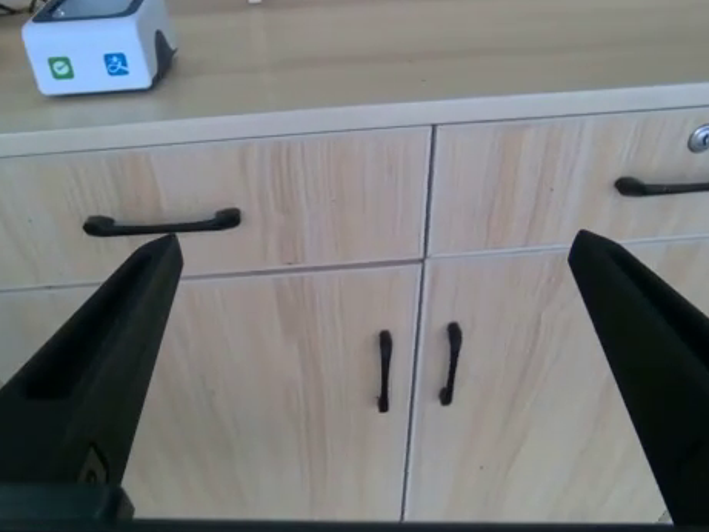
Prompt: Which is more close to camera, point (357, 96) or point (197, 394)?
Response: point (357, 96)

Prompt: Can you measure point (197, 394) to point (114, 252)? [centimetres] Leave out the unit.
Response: 22

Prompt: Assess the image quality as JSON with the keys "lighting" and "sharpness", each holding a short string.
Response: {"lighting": "fairly even, with no harsh glare", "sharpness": "slightly soft, but objects are clear"}

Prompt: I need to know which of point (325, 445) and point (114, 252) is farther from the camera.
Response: point (325, 445)

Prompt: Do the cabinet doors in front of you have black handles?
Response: Yes, they do.

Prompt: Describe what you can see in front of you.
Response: A light wood-grain cabinet fills most of the view, with drawers above and doors below, all fitted with dark handles. A small white device with green and blue square logos sits at the left of the countertop, and a round metal lock is visible at the right. Two black gripper fingers reach in from the left and right sides.

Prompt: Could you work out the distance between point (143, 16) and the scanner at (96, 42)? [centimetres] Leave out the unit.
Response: 5

